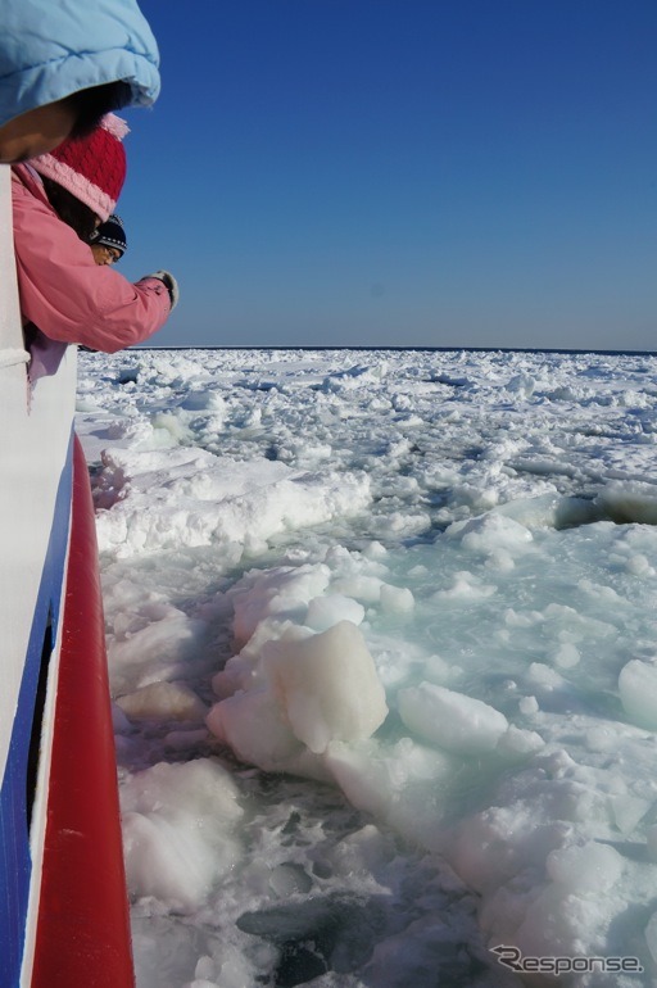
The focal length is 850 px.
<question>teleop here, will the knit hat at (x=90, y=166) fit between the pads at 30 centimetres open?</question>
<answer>Yes</answer>
